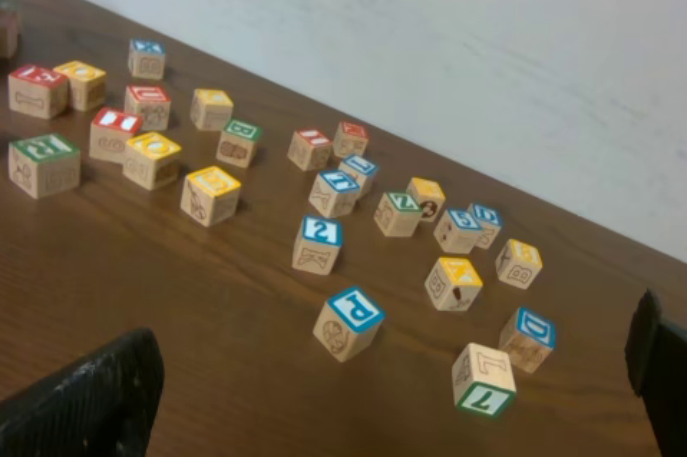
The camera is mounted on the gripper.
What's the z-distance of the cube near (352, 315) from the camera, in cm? About 29.1 centimetres
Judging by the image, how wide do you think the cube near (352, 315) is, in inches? About 1.6 inches
